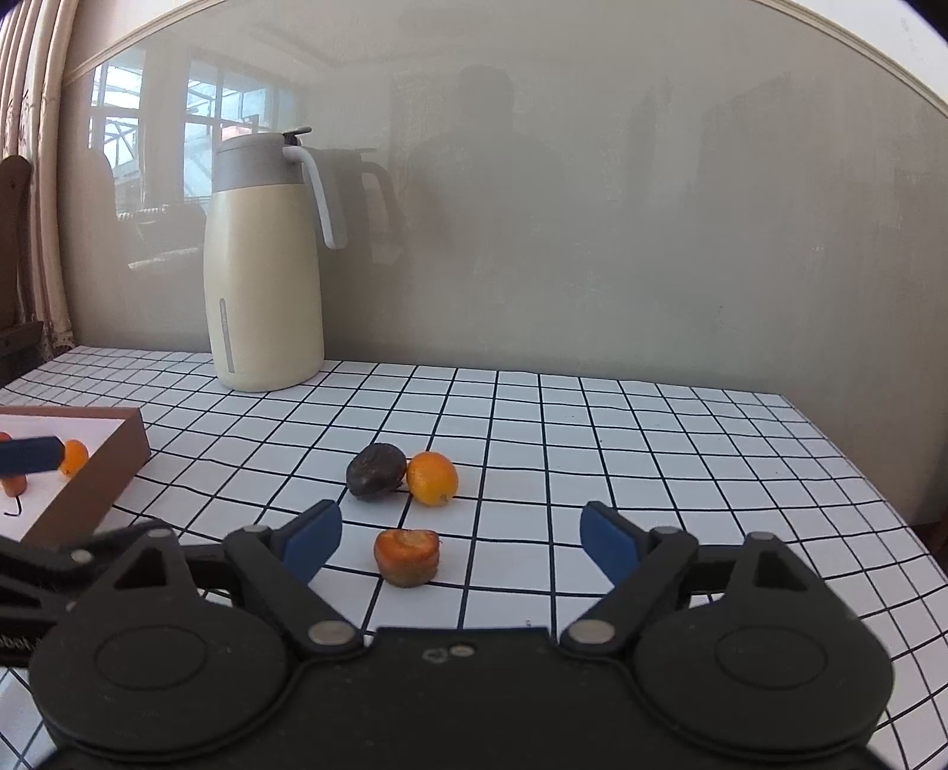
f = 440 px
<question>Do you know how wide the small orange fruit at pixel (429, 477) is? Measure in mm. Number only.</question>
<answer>36</answer>
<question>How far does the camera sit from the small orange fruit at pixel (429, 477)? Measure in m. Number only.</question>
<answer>0.279</answer>
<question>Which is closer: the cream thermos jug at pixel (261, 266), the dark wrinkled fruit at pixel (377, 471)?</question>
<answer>dark wrinkled fruit</answer>
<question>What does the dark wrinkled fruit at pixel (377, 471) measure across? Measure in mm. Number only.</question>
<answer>43</answer>
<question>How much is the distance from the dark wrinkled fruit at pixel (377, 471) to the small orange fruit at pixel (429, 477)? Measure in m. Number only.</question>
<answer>0.034</answer>
